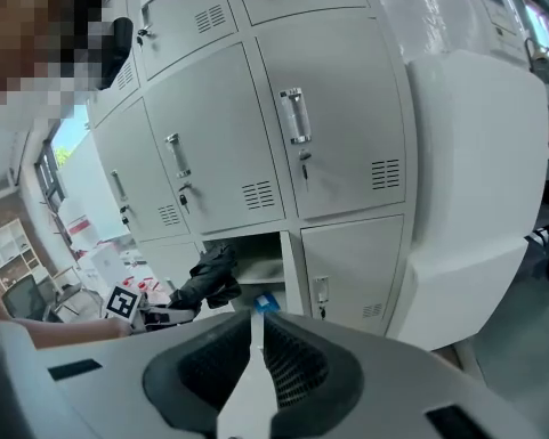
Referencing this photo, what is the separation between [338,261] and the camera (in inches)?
18.10

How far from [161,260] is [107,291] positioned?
4.454ft

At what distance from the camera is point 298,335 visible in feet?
0.247

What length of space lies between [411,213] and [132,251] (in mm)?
2563

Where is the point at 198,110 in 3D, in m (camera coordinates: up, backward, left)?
(0.266, -0.350, 0.177)

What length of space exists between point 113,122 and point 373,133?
73.5 centimetres

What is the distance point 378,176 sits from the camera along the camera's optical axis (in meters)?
0.362

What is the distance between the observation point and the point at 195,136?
37.5 centimetres

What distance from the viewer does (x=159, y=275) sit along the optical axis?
24.34 inches

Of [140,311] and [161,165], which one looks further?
[161,165]

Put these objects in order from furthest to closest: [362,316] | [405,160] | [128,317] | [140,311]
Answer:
1. [362,316]
2. [405,160]
3. [140,311]
4. [128,317]

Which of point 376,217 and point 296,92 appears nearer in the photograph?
point 296,92

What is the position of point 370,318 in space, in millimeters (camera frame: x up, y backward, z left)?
(-357, -543, -359)

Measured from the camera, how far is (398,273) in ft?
1.495

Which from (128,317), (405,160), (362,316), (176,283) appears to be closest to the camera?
(128,317)

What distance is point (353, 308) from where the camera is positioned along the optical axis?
528 millimetres

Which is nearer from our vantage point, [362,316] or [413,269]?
[413,269]

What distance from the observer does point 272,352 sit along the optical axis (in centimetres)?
9.2

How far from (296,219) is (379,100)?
13.01 inches

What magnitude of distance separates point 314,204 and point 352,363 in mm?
367

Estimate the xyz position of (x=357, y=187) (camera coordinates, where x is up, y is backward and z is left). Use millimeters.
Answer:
(73, -377, -191)

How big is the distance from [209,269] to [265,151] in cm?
31.5

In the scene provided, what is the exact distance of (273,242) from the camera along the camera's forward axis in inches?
31.64
